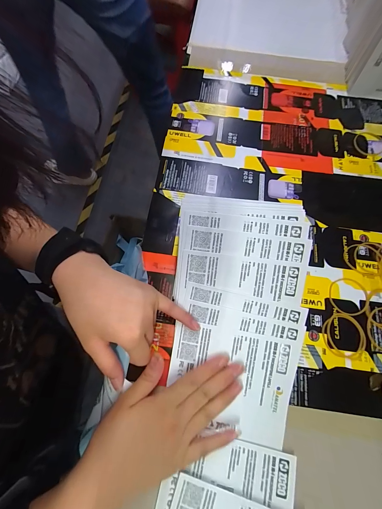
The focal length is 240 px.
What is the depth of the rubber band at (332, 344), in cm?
27.4
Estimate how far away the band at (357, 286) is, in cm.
29.0
